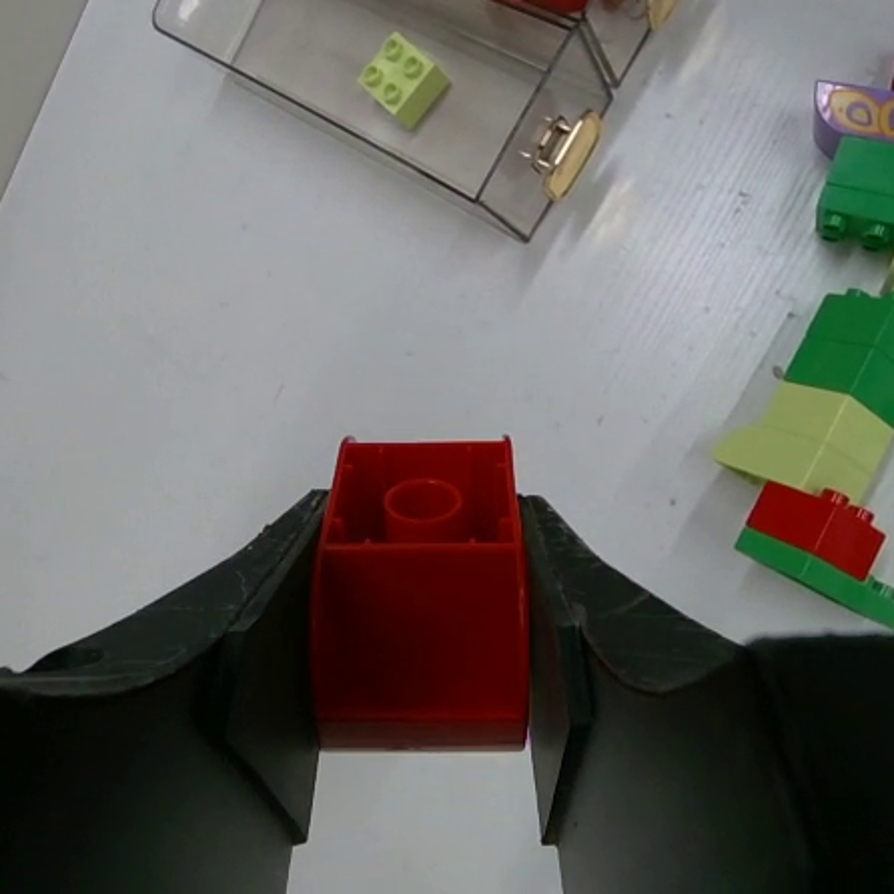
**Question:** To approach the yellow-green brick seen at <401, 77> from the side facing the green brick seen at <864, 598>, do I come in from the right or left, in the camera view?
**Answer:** right

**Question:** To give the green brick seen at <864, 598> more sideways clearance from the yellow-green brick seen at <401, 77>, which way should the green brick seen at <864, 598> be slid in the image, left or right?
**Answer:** right

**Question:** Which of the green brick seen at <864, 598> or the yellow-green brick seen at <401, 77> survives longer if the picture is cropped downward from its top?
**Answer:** the green brick

